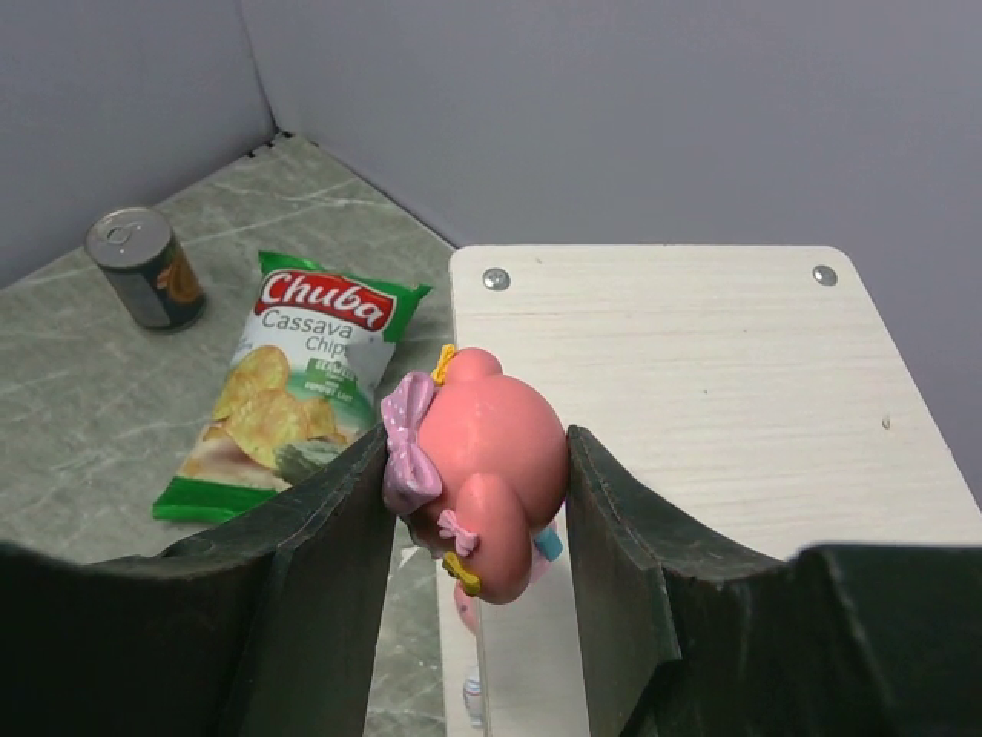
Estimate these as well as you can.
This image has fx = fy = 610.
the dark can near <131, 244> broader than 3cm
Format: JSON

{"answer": true}

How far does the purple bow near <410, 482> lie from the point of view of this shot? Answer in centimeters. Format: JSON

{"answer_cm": 12.1}

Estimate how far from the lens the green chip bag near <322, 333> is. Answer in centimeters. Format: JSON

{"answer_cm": 53.7}

